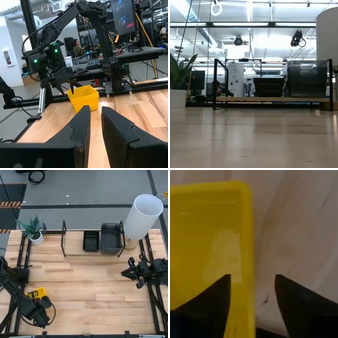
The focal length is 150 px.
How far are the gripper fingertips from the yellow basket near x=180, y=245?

11.8 cm.

